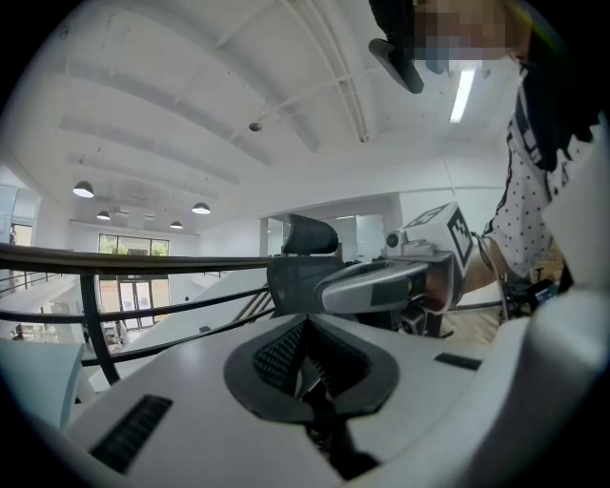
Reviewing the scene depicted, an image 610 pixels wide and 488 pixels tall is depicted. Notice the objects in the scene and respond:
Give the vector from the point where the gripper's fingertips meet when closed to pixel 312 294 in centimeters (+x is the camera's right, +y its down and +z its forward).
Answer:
(3.6, 16.5, 47.3)

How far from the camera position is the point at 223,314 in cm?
220.0

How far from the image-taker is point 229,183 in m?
4.366

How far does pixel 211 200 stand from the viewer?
5022 mm

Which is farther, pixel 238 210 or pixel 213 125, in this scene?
pixel 238 210

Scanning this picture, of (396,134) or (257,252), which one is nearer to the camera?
(396,134)

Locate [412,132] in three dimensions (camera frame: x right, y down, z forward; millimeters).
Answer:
(2245, -2241, 2061)

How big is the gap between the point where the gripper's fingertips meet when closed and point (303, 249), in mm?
559

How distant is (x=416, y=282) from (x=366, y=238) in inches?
188.61

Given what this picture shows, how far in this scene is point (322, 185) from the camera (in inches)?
121.45

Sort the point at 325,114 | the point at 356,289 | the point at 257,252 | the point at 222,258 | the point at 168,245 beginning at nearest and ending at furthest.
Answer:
the point at 356,289
the point at 222,258
the point at 325,114
the point at 257,252
the point at 168,245

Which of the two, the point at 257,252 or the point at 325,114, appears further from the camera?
the point at 257,252

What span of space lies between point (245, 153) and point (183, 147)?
5.402 feet

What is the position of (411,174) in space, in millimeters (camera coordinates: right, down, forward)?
(2032, -1267, 2145)

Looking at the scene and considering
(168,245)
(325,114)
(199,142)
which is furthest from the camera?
(168,245)

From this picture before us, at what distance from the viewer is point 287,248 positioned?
0.566 metres

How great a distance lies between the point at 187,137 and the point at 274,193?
2643mm

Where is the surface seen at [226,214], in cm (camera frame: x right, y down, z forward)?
(-279.8, -105.1, 496.6)

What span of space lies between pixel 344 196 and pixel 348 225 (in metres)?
2.084

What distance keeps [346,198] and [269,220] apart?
3043 mm

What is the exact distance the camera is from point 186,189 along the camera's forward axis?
13.018ft

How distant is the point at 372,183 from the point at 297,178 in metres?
1.782

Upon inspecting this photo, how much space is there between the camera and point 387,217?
398.3cm

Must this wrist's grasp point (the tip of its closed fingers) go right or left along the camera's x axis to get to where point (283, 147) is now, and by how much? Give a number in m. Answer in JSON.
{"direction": "left", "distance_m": 0.461}

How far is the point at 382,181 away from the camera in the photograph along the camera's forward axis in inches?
95.45

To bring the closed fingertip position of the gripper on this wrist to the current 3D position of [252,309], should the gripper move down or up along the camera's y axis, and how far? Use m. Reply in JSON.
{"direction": "down", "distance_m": 1.292}

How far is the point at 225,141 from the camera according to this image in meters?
2.776
